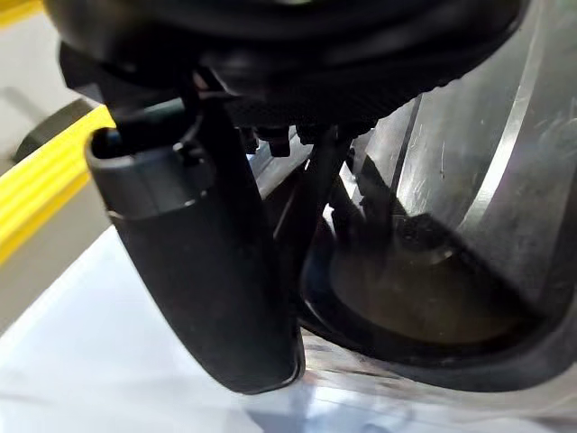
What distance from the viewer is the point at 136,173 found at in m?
0.050

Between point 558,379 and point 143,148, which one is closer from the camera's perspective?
point 143,148

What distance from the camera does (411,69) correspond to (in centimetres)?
5.0

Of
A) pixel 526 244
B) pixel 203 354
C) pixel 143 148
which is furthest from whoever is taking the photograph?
pixel 526 244

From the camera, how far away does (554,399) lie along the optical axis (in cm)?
9.1

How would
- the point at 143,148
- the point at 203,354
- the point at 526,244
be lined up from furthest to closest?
the point at 526,244 > the point at 203,354 > the point at 143,148

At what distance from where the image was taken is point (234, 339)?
0.071 m

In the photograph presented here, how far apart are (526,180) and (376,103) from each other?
4.40 inches

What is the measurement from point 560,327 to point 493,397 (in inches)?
1.76

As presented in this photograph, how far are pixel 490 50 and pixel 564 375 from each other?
103mm

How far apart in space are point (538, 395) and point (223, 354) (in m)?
0.112

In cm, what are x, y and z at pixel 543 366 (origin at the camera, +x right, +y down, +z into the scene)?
(8.3, 4.7, 8.7)

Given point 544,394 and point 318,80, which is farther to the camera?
point 544,394

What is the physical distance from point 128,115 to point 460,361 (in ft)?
0.379

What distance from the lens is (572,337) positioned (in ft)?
0.267

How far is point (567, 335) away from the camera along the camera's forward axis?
0.269 ft

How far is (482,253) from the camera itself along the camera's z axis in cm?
12.0

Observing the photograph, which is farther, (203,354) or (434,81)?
(203,354)

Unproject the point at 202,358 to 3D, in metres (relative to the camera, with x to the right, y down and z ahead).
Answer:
(-0.024, 0.037, 0.074)

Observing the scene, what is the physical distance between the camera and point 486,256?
119 millimetres

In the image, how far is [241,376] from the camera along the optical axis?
3.13 inches

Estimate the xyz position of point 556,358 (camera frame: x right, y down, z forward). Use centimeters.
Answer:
(8.5, 4.3, 8.4)
